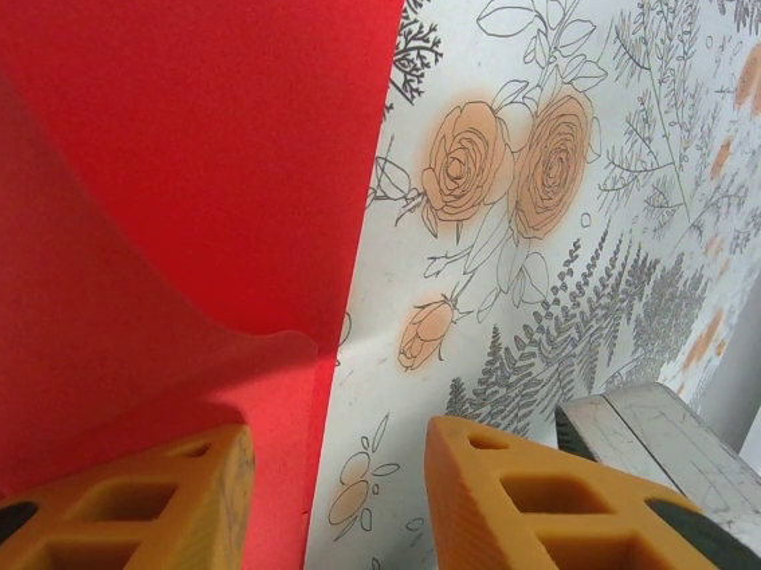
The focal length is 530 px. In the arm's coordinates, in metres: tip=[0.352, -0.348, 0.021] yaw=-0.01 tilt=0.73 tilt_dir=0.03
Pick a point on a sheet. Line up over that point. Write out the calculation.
Sheet: pixel (560, 247)
Going straight down, the gripper lands at: (299, 414)
Offset right in the image ~ 0.100 m
Offset up in the image ~ 0.004 m
Image right, in the arm's axes = (cos(yaw), sin(yaw)) = (cos(-0.01), sin(-0.01)) = (1.000, -0.010)
Image up, in the arm's axes = (-sin(yaw), cos(yaw)) = (0.010, 1.000)
Move = offset right * image right + offset up * image up = 0.100 * (1.000, -0.010) + 0.004 * (0.010, 1.000) = (0.100, 0.003) m
New position = tip + move = (0.352, -0.348) + (0.100, 0.003) = (0.452, -0.345) m
Distance to move = sqrt(0.100**2 + 0.003**2) = 0.100 m
Lined up before the move (within 0.02 m)? 0.100 >= 0.02, so no
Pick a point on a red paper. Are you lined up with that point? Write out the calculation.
Red paper: pixel (201, 67)
Going straight down, the gripper lands at: (299, 414)
Offset right in the image ~ -0.014 m
Offset up in the image ~ 0.065 m
Image right, in the arm's axes = (cos(yaw), sin(yaw)) = (cos(-0.01), sin(-0.01)) = (1.000, -0.010)
Image up, in the arm's axes = (-sin(yaw), cos(yaw)) = (0.010, 1.000)
Move = offset right * image right + offset up * image up = -0.014 * (1.000, -0.010) + 0.065 * (0.010, 1.000) = (-0.013, 0.065) m
New position = tip + move = (0.352, -0.348) + (-0.013, 0.065) = (0.339, -0.283) m
Distance to move = sqrt((-0.013)**2 + 0.065**2) = 0.066 m
Lined up (within 0.02 m)? 0.066 >= 0.02, so no
